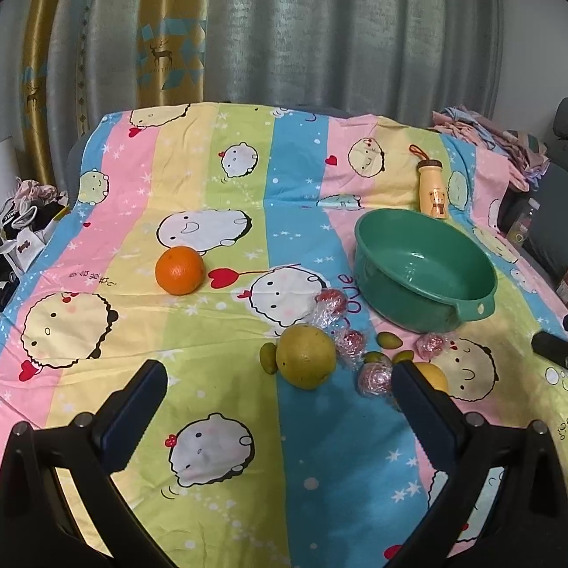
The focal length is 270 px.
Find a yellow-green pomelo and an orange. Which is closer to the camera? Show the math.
Yellow-green pomelo: pixel (306, 356), depth ≈ 22.0 cm
Orange: pixel (178, 271), depth ≈ 30.6 cm
Compare the depths: 22.0 < 30.6
Answer: yellow-green pomelo
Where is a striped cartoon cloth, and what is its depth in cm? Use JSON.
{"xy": [211, 437], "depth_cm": 19.8}
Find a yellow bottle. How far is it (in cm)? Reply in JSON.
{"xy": [433, 188], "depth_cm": 50.6}
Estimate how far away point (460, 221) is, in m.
0.585
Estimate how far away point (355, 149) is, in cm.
51.6
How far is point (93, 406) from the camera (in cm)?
19.7
